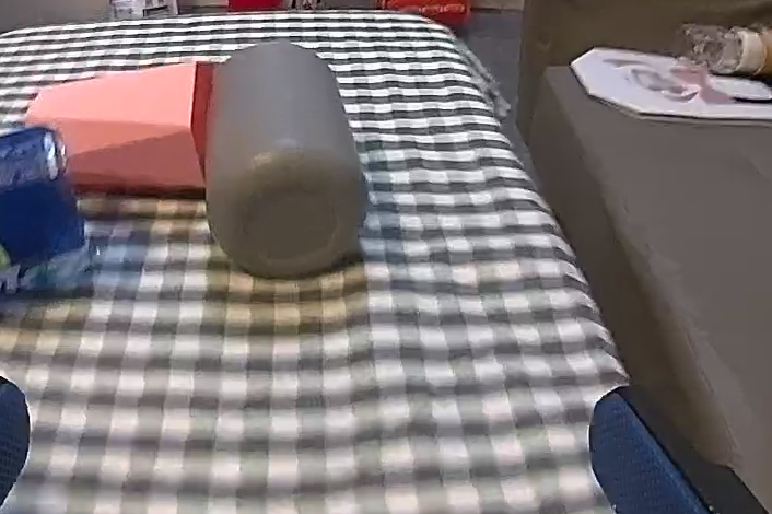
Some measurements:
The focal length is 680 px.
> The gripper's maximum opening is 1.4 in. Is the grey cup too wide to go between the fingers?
Yes
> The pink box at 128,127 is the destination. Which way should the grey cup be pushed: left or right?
left
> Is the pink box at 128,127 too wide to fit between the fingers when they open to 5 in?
No
